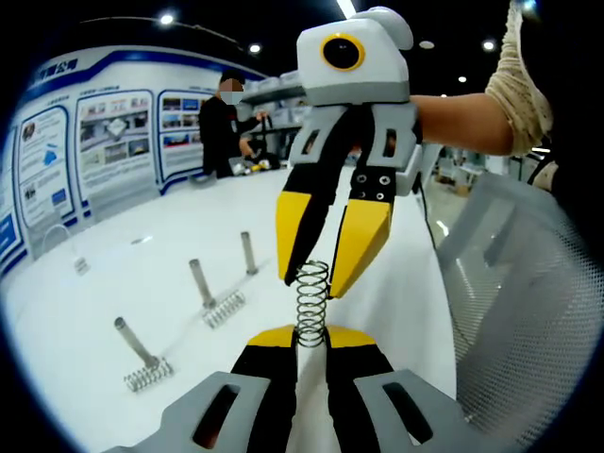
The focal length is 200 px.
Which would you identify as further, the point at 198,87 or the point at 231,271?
the point at 198,87

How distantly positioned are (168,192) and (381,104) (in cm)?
246.3

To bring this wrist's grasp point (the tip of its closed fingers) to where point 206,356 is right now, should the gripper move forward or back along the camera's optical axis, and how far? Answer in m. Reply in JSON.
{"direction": "forward", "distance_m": 0.020}

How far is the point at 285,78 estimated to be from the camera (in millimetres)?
2028

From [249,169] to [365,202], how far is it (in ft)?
4.38

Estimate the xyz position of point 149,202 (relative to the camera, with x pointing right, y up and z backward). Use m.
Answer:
(-0.817, 0.151, -0.805)

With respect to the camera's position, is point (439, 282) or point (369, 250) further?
point (439, 282)

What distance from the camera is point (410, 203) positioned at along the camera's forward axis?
56.1cm

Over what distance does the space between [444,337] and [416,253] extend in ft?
0.55

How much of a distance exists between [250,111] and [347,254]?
3.33 meters

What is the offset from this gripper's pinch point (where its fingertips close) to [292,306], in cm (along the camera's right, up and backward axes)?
(-1.8, -2.1, -8.6)

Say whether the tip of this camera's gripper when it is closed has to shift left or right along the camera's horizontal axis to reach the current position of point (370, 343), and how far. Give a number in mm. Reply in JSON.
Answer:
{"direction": "right", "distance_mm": 27}

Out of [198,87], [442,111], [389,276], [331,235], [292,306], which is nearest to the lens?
[442,111]

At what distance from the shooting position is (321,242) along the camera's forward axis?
1.114 ft

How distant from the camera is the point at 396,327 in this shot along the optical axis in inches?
6.40

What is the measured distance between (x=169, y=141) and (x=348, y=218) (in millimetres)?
2504

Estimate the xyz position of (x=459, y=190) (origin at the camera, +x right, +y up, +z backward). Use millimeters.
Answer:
(3831, 1029, -3853)

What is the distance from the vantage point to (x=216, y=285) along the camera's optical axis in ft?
0.76

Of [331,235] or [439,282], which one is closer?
[439,282]

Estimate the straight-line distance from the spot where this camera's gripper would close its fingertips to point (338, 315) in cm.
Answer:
8.1

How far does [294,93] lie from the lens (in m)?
2.28

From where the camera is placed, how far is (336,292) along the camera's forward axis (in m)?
0.09

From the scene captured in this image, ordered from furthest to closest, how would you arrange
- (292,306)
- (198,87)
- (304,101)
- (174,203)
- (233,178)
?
(304,101) > (198,87) > (233,178) > (174,203) > (292,306)

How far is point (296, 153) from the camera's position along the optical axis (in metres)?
0.12

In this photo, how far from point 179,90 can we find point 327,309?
2726 millimetres

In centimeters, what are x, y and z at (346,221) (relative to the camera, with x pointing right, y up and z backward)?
(1.8, 0.5, -8.9)

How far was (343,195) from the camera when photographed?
644 millimetres
